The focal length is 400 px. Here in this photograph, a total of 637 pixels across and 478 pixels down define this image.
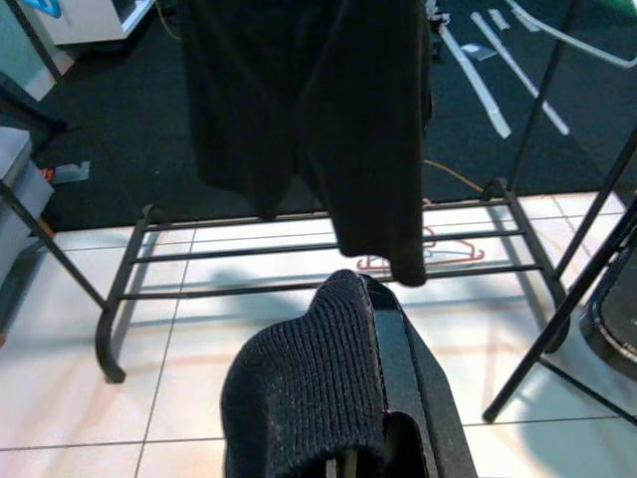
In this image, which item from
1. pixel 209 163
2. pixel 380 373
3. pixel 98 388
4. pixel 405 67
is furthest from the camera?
pixel 98 388

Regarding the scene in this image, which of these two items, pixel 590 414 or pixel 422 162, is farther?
pixel 590 414

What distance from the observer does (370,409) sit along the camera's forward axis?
0.203 feet

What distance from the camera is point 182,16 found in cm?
51.3

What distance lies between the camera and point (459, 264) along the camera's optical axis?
104.9 centimetres

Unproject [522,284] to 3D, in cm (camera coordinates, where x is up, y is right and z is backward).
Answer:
(-13.3, 51.9, -101.8)

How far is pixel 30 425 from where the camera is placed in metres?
0.88

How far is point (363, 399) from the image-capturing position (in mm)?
63

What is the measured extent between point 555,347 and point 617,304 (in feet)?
1.13

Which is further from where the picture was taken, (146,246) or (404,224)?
(146,246)

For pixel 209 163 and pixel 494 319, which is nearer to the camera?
pixel 209 163

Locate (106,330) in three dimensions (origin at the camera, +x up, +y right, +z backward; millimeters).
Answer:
(-214, -465, -872)

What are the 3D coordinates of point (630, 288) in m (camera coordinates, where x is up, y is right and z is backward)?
(-0.081, 0.452, -0.577)

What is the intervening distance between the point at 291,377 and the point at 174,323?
1.03 metres

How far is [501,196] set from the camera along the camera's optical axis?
1148mm

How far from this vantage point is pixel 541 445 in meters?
0.78

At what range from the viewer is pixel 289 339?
0.269 ft

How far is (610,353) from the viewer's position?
0.54 m

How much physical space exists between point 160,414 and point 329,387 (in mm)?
954

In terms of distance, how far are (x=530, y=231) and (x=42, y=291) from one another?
1.29m

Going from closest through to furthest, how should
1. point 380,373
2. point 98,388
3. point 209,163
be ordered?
point 380,373
point 209,163
point 98,388

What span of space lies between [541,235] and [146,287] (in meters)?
1.09

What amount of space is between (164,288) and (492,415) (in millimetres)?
846
